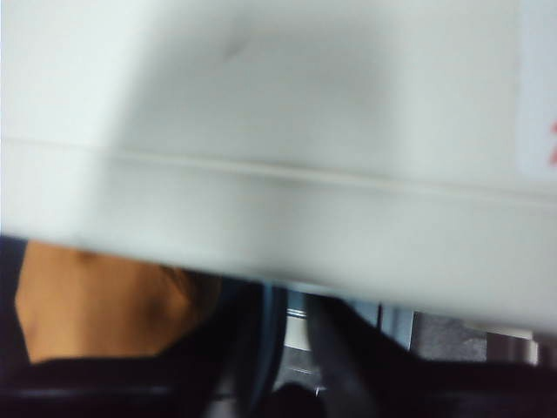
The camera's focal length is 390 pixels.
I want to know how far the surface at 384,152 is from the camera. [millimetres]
64
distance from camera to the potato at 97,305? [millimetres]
112
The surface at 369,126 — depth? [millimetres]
64
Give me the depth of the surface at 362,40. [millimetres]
65
